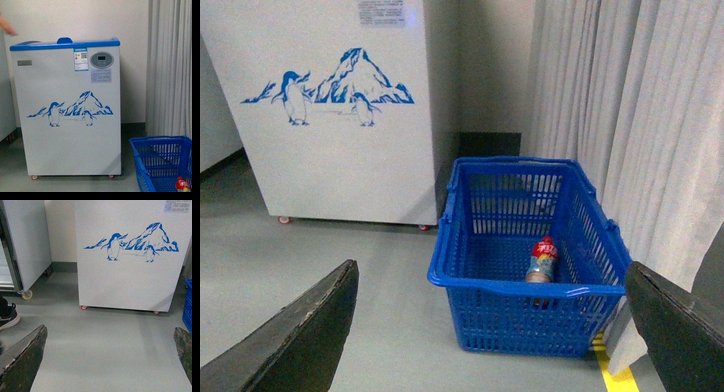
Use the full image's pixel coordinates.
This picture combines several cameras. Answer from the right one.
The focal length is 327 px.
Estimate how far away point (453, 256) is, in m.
0.62
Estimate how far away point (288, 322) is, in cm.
7.2
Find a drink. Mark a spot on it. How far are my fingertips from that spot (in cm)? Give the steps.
Where the fingertips would meet: pixel (487, 273), depth ~ 10.0 cm
Drink: pixel (542, 261), depth ~ 76.5 cm
Ahead = object depth - fingertip depth = 76.5 - 10.0 = 66.5 cm
Right of the fingertips ~ 18.1 cm
Down from the fingertips ~ 12.3 cm
Distance = sqrt(ahead**2 + right**2 + down**2) = sqrt(66.5**2 + 18.1**2 + 12.3**2) = 70.0 cm
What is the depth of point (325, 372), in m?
0.08
